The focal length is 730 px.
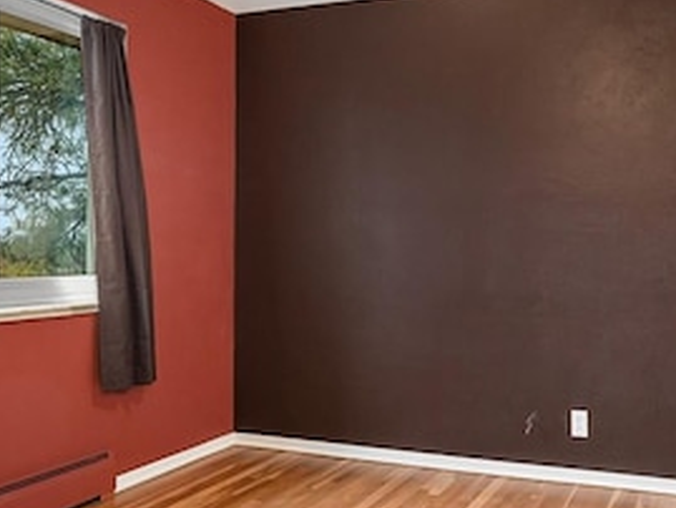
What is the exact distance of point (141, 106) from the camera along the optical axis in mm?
4014

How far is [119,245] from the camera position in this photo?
374 cm

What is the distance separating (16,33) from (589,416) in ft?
10.8

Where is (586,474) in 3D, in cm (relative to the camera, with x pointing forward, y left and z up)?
(366, -131, -114)

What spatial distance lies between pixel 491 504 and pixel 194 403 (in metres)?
1.83

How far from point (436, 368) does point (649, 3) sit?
225cm

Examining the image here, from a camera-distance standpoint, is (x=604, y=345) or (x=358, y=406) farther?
(x=358, y=406)

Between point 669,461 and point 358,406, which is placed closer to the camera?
point 669,461

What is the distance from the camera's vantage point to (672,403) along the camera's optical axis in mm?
3461

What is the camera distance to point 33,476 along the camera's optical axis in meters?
3.39

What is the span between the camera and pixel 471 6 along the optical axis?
3.94 metres

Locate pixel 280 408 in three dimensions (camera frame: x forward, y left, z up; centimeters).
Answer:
(456, 32, -94)

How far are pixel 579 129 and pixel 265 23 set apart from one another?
207 cm

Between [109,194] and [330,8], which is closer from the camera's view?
[109,194]

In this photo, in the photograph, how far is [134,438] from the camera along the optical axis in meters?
3.96

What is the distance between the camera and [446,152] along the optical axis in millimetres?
4036

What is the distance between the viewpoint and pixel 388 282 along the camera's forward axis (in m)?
4.22

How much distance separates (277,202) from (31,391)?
176cm

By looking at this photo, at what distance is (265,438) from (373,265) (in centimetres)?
130

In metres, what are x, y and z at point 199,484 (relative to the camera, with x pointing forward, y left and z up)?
(3.94, 0.68, -1.19)

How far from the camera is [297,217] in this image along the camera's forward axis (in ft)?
14.8
